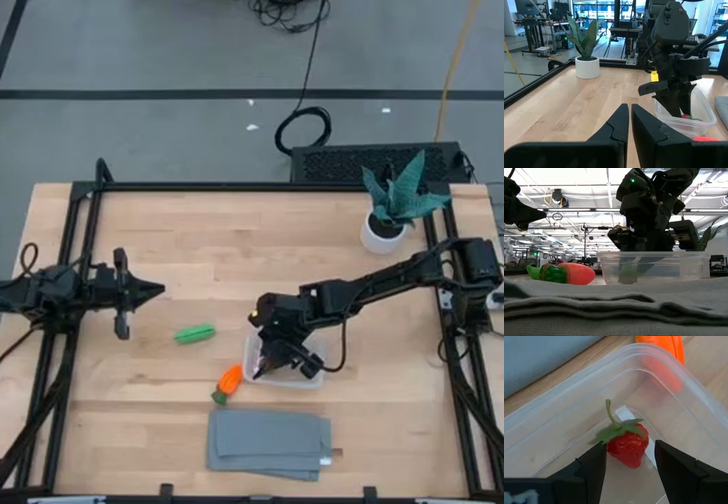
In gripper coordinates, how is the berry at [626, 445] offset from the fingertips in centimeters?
left by 0.4 cm / up by 0.3 cm / back by 0.5 cm
